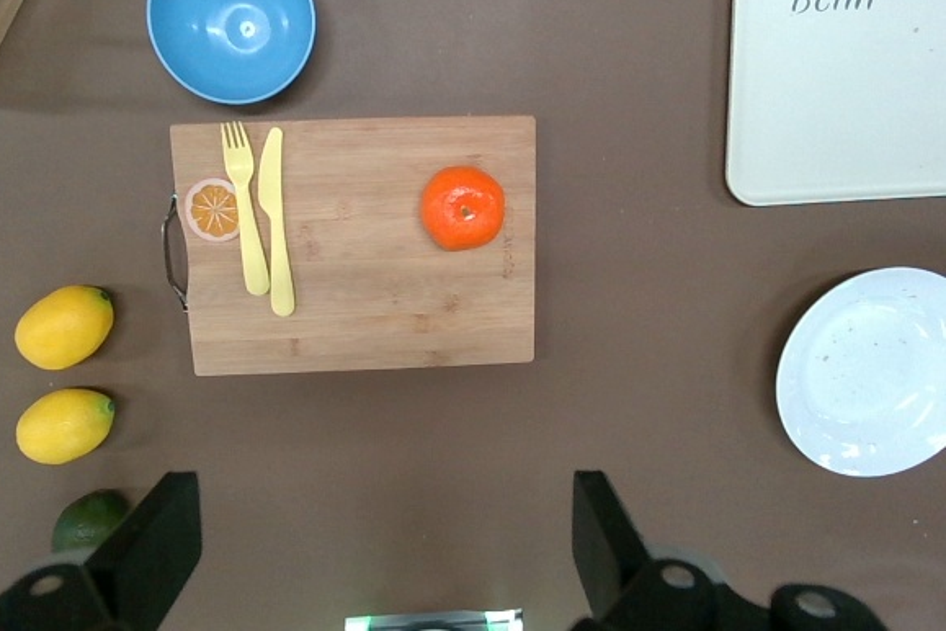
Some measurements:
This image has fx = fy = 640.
**Question:** If the fingers spread to 2.9cm, is the orange at (461,205) narrow enough for them?
**Answer:** no

**Question:** In image coordinates, is the orange at (461,205) located right or left of the white plate at (860,384)?
**Answer:** left

**Question:** Which 3D move takes the cutting board at (384,299) to the white plate at (860,384), stated as camera left/right, up/down and forward/back distances?
**Answer:** right 49.8cm; down 9.5cm; forward 5.7cm

**Question:** In the frame, is the cutting board at (384,299) to the right or to the left of the tray at (838,17)?
**Answer:** left

